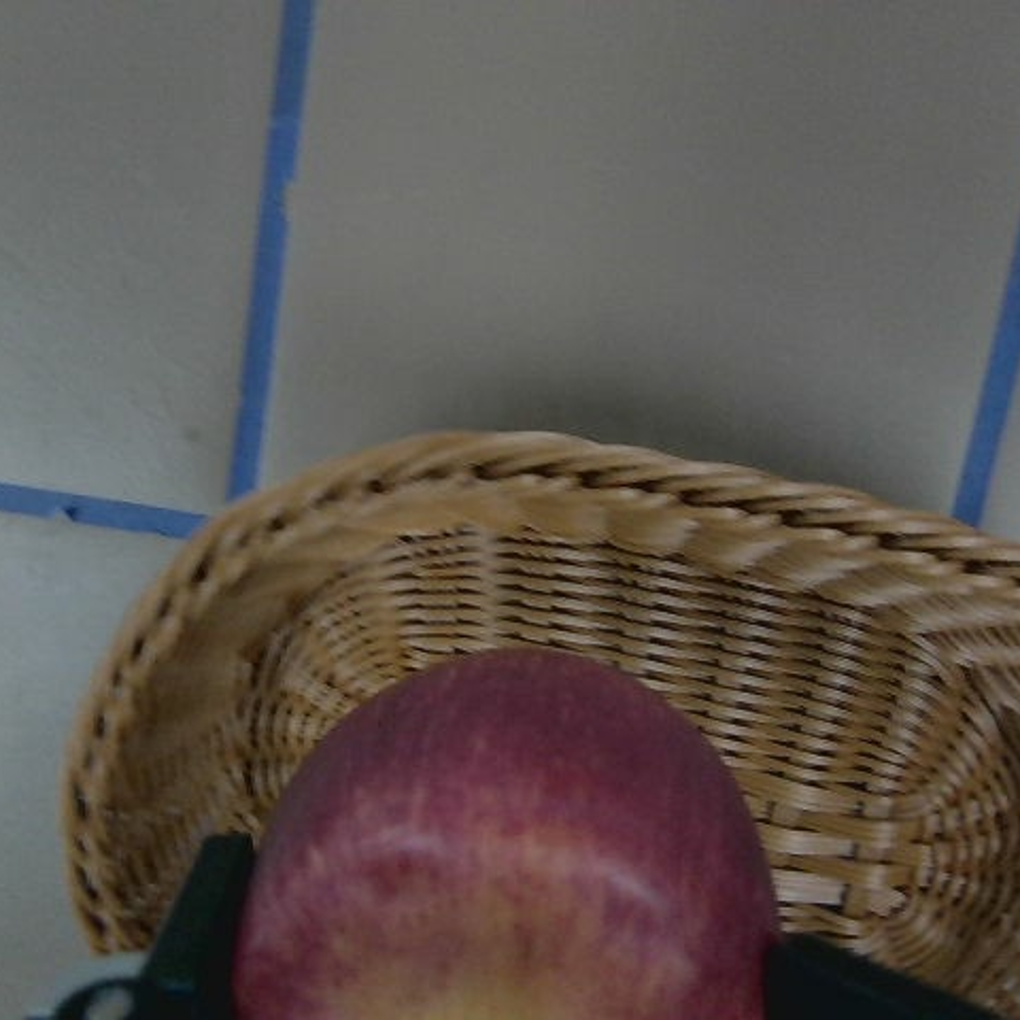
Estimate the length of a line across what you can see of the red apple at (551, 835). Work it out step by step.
Real size ≈ 7.0 cm
Opposite edges: (266, 835), (755, 835)
Apparent size = 755 - 266 = 489 px
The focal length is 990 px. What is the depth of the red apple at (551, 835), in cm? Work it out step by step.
Distance = focal length × real size / apparent size = 990 × 7.0 / 489 = 14.2 cm
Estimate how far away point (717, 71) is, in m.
0.28
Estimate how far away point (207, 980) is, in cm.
11.0
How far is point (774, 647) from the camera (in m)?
0.30
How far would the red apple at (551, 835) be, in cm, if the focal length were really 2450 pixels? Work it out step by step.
Distance = focal length × real size / apparent size = 2450 × 7.0 / 489 = 35.1 cm
